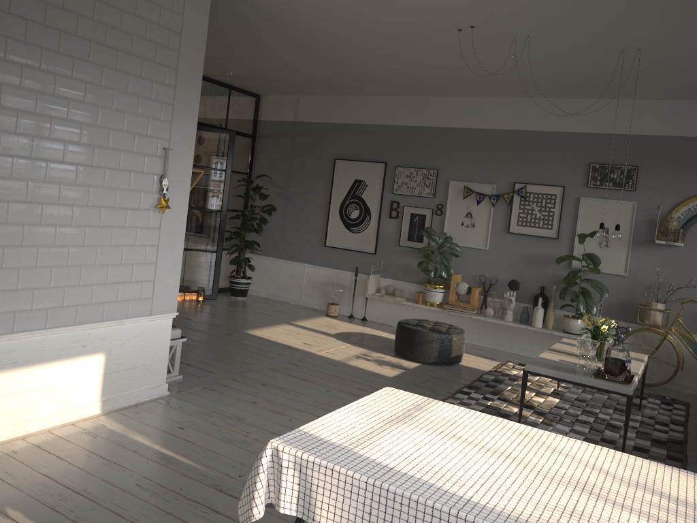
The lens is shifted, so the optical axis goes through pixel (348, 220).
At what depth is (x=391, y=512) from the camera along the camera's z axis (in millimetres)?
1577

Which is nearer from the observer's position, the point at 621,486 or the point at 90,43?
the point at 621,486

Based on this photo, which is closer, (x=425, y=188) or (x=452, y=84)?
(x=452, y=84)

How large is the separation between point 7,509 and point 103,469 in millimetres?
520

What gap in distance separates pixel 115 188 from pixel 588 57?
3968mm

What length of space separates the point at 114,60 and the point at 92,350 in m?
1.79

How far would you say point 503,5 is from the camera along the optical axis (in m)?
4.15

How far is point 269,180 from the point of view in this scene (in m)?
9.00

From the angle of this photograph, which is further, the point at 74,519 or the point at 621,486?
the point at 74,519

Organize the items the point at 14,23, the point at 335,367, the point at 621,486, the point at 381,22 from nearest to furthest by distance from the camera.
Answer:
the point at 621,486 → the point at 14,23 → the point at 381,22 → the point at 335,367

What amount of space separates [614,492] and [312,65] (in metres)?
5.68

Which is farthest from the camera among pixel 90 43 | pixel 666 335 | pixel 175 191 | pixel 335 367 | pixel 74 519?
pixel 666 335

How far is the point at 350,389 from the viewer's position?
4.94m

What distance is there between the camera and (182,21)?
159 inches

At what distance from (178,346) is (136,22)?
2406 millimetres

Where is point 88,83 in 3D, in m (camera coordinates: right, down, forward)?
(-1.51, -0.80, 3.50)

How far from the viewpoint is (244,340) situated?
6.19m

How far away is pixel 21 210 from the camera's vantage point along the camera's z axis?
3241 mm

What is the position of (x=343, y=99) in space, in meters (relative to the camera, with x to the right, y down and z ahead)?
(-0.07, -1.69, 8.40)

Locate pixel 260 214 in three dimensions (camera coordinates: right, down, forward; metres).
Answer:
(-1.25, -0.09, 8.53)

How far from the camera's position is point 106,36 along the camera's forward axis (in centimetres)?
357

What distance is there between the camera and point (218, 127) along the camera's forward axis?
332 inches

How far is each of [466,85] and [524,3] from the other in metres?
2.73
